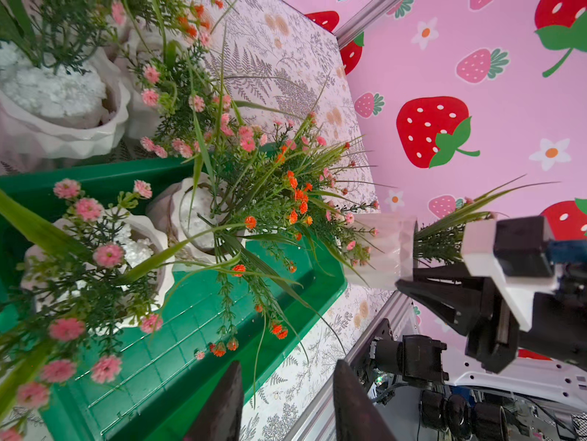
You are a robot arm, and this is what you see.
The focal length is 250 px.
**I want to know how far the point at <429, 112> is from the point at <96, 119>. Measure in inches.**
Around 28 in

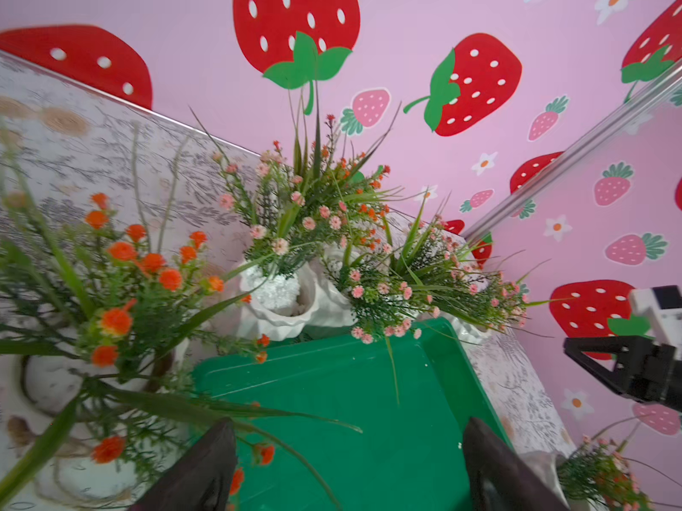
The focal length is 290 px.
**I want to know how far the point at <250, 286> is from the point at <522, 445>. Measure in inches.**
Around 20 in

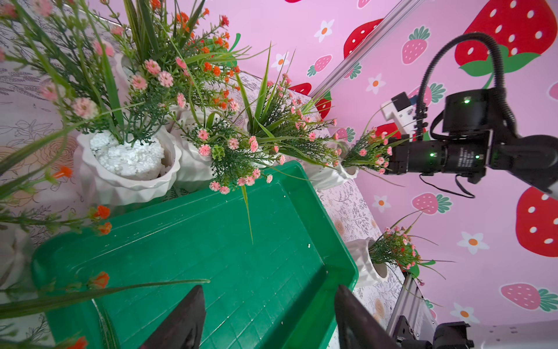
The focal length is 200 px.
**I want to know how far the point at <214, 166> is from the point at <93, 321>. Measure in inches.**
Around 7 in

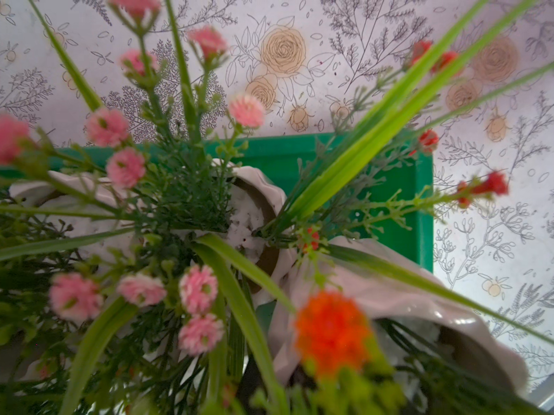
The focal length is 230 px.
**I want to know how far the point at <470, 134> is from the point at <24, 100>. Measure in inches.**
Around 15 in

